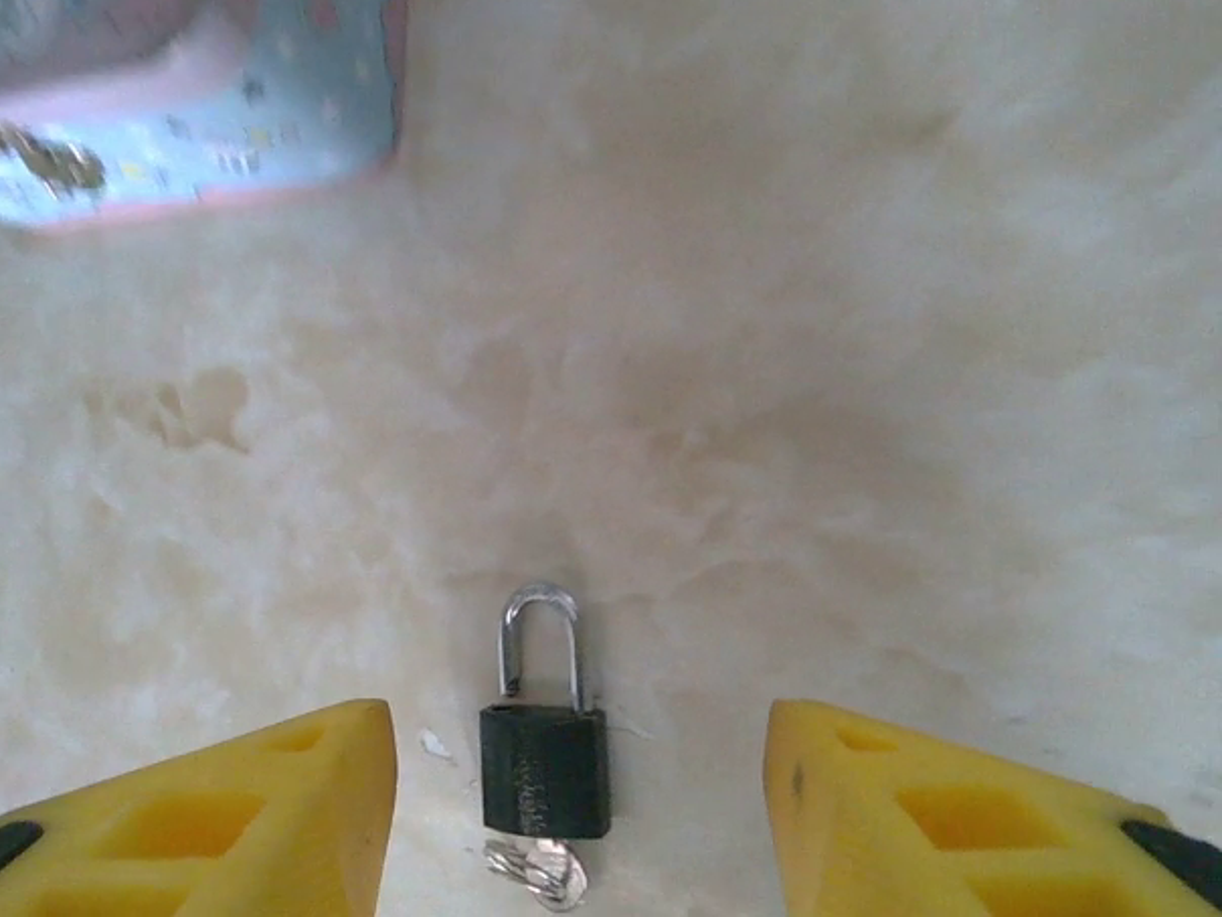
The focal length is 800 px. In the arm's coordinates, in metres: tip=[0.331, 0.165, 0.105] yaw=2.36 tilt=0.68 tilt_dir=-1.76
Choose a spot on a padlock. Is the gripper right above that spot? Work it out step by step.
Padlock: pixel (545, 760)
Spot straight below the gripper: (751, 630)
Gap right in the picture ~ -0.047 m
Gap up in the picture ~ -0.031 m
Picture right, in the arm's axes = (cos(yaw), sin(yaw)) = (cos(2.36), sin(2.36)) = (-0.710, 0.704)
Picture up, in the arm's axes = (-sin(yaw), cos(yaw)) = (-0.704, -0.710)
Move = gap right * picture right + gap up * picture up = -0.047 * (-0.710, 0.704) + (-0.031) * (-0.704, -0.710) = (0.055, -0.011) m
Goal = tip + move = (0.331, 0.165) + (0.055, -0.011) = (0.386, 0.154) m
Distance to move = sqrt(0.055**2 + (-0.011)**2) = 0.056 m
Lined up (within 0.02 m)? 0.056 >= 0.02, so no
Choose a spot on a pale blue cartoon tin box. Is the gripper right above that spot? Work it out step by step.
Pale blue cartoon tin box: pixel (114, 81)
Spot straight below the gripper: (751, 630)
Gap right in the picture ~ -0.118 m
Gap up in the picture ~ 0.121 m
Picture right, in the arm's axes = (cos(yaw), sin(yaw)) = (cos(2.36), sin(2.36)) = (-0.710, 0.704)
Picture up, in the arm's axes = (-sin(yaw), cos(yaw)) = (-0.704, -0.710)
Move = gap right * picture right + gap up * picture up = -0.118 * (-0.710, 0.704) + 0.121 * (-0.704, -0.710) = (-0.001, -0.169) m
Goal = tip + move = (0.331, 0.165) + (-0.001, -0.169) = (0.330, -0.004) m
Distance to move = sqrt((-0.001)**2 + (-0.169)**2) = 0.169 m
Lined up (within 0.02 m)? 0.169 >= 0.02, so no
